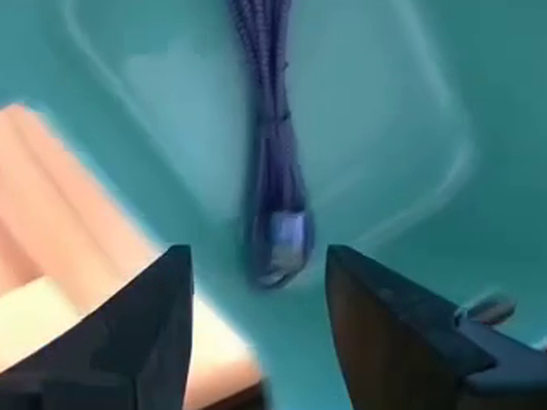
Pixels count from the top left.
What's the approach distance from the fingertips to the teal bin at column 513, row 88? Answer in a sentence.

The forward offset of the teal bin at column 513, row 88 from the gripper's fingertips along the tool axis is 10.1 cm.

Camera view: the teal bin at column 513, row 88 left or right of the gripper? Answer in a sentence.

The teal bin at column 513, row 88 is positioned to the gripper's right.

